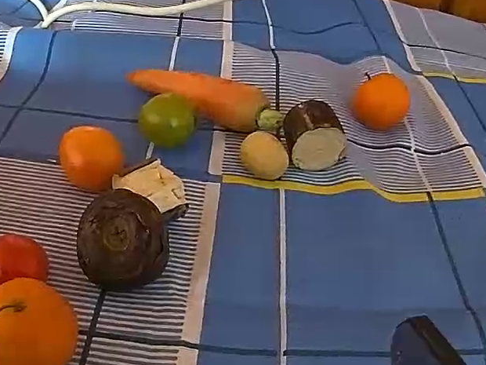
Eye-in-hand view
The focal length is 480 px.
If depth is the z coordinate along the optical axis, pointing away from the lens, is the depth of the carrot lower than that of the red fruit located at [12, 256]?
no
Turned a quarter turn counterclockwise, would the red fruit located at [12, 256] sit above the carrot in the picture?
no
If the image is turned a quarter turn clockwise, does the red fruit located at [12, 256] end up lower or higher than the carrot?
higher
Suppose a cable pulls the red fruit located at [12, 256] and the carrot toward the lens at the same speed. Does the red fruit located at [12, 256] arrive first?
yes
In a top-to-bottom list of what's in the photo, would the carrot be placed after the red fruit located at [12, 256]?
no
